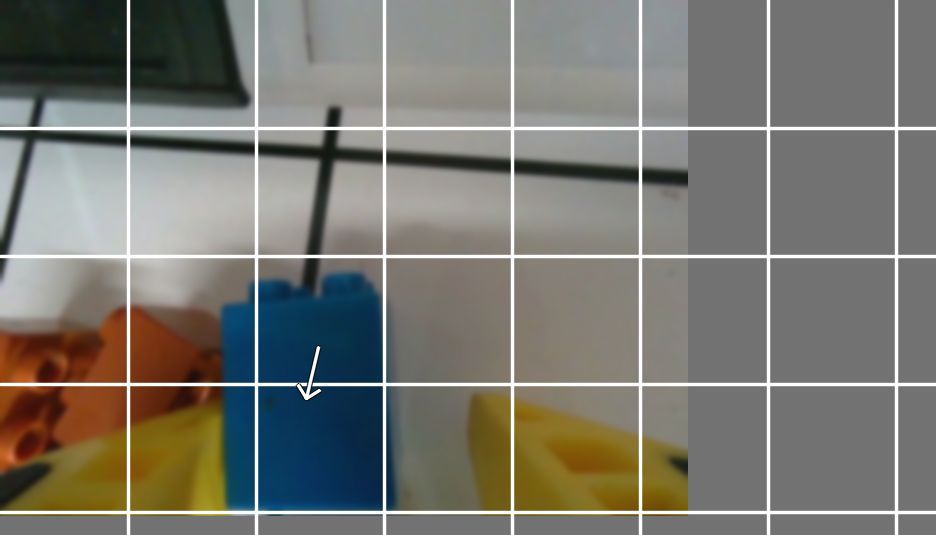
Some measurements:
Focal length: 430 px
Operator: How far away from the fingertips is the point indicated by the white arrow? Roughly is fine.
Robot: 2 cm
